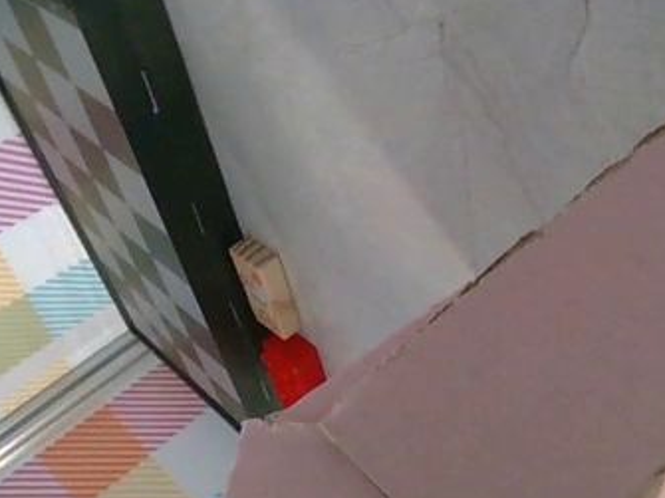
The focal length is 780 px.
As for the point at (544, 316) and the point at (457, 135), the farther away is the point at (457, 135).
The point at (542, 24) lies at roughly 19.8 cm from the camera.
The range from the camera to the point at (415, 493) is 8.5 cm.
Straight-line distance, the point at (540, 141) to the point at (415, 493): 15.8 cm.
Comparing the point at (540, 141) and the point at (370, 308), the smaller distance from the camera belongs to the point at (540, 141).
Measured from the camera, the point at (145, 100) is 37.8 cm away.
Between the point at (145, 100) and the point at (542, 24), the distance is 22.9 cm.
